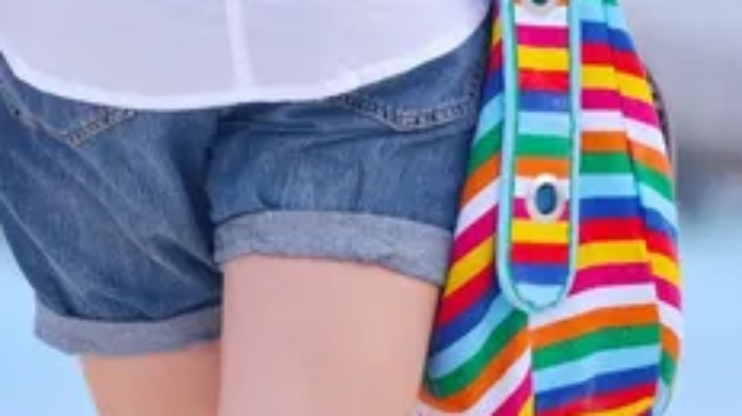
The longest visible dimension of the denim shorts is 1.2 ft.
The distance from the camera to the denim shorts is 14.1 ft.
